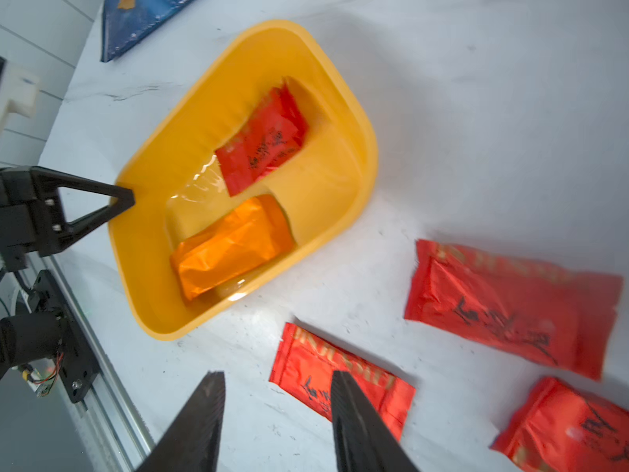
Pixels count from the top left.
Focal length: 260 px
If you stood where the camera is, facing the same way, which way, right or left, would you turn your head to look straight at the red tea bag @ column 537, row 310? right
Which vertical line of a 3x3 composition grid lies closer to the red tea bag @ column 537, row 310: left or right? right
